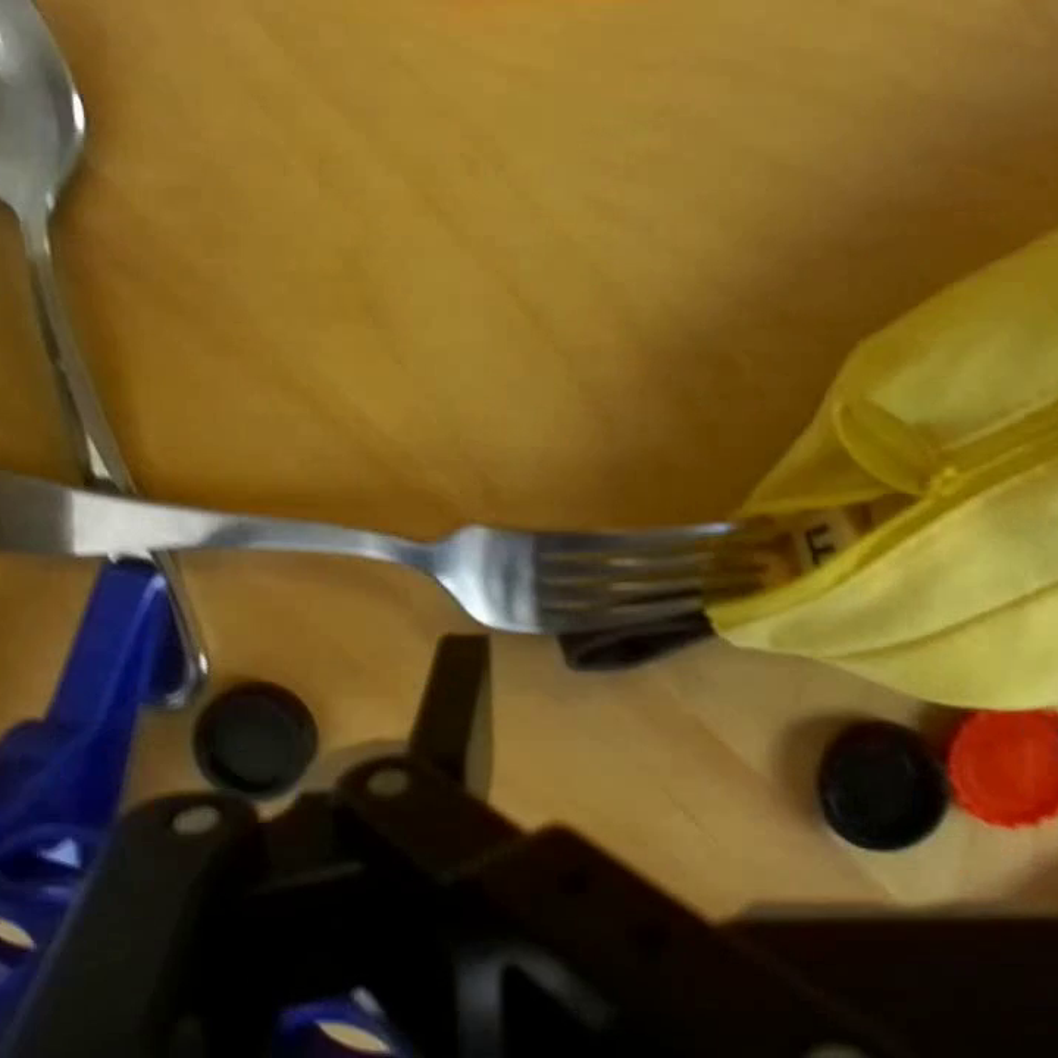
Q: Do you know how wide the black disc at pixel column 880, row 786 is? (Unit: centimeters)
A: 3.1
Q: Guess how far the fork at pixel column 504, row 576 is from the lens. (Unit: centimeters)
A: 25.4
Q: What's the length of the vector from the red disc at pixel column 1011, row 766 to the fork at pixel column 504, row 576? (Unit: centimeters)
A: 12.8
